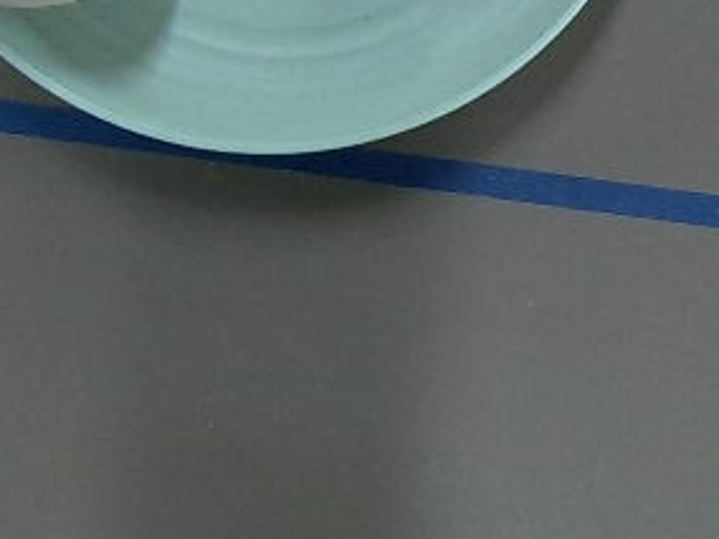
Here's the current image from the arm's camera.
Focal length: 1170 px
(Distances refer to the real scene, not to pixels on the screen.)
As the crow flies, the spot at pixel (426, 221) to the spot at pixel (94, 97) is 10.2 cm.
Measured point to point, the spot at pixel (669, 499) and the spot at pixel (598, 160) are 10.8 cm apart.
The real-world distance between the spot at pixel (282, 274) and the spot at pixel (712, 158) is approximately 13.8 cm.
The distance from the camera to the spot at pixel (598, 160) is 35.3 cm.
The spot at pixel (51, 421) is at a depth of 38.0 cm.
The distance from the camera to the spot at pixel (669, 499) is 35.6 cm.
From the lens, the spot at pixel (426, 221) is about 36.2 cm away.
